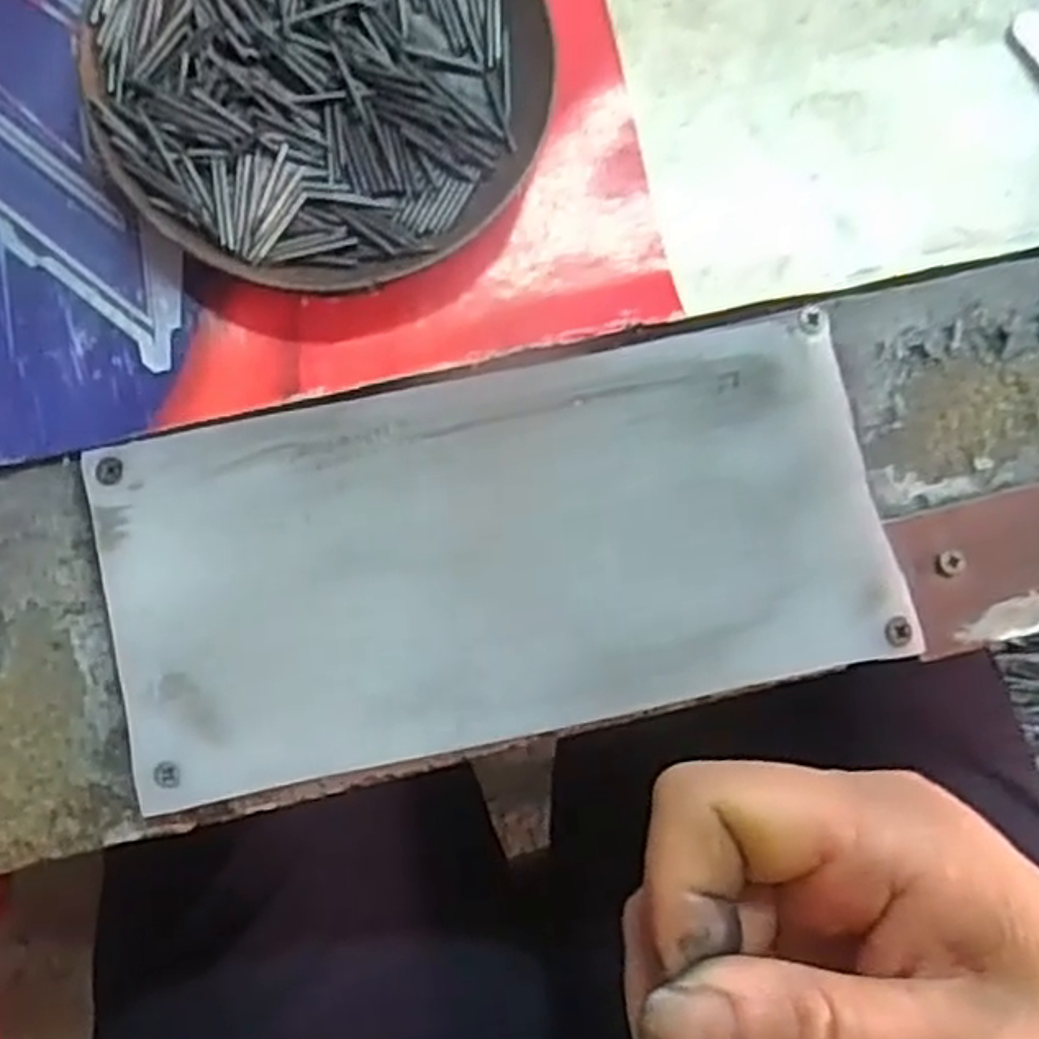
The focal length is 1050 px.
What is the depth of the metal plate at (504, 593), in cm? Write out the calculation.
Endpoints: (110, 642), (871, 486)
Actual size ≈ 19.9 cm
Size in the image = √((871 - 110)² + (642 - 486)²) = 777 px
Depth = focal length · actual size / size in the image = 1050 · 19.9 / 777 = 26.9 cm
